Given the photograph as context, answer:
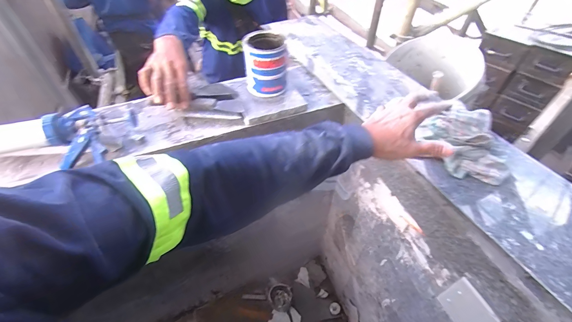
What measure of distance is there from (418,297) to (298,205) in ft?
1.623

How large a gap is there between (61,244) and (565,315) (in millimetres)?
595

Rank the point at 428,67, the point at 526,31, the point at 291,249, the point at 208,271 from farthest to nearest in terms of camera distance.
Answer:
the point at 526,31, the point at 291,249, the point at 208,271, the point at 428,67

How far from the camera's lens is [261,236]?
1.151 meters

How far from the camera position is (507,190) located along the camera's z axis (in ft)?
1.597

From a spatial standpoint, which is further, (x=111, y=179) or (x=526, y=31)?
(x=526, y=31)

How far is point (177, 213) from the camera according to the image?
0.274 metres

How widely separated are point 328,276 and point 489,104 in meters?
1.342

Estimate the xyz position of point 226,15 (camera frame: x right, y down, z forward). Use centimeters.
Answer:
(-26.6, -64.5, 125.5)

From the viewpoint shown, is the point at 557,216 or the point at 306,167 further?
the point at 557,216

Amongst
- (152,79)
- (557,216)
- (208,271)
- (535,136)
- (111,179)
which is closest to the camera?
(111,179)

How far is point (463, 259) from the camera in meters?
0.499

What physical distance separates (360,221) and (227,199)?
72.2 centimetres

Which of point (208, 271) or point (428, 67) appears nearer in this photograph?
point (428, 67)

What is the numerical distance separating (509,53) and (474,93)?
34.98 inches

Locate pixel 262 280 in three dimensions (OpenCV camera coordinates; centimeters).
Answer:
(-11.6, 59.2, 140.3)

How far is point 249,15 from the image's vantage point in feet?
4.313

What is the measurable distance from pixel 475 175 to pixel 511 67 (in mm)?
1350

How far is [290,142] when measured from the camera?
0.363 m

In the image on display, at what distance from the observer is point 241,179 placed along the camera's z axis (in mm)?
336

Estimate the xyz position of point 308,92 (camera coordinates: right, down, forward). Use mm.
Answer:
(59, -183, 749)

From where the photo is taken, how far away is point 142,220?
241 mm

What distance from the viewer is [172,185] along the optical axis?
0.891ft
